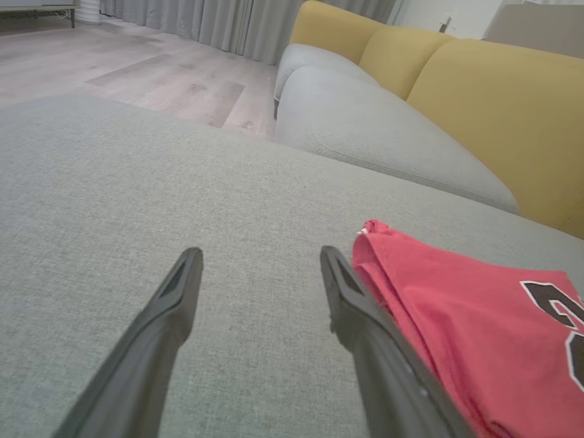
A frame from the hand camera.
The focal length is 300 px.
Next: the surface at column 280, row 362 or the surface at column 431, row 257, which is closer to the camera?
the surface at column 280, row 362
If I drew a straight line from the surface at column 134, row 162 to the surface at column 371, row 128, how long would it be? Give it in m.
0.599 meters
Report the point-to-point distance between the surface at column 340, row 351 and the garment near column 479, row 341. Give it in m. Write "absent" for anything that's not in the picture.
0.087 meters
